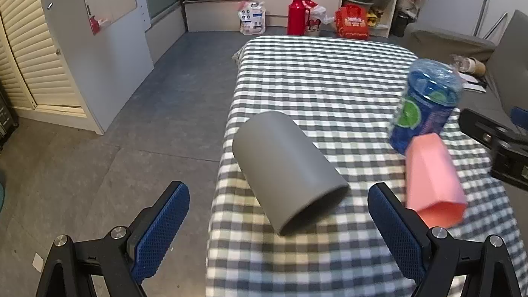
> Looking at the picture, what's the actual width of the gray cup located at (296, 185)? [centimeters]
That'd be about 6.4 cm.
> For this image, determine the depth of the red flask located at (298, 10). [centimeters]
Maybe 139.5 cm.
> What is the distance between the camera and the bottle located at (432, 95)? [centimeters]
20.7 cm.
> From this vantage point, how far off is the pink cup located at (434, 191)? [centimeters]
The depth is 16.6 cm.
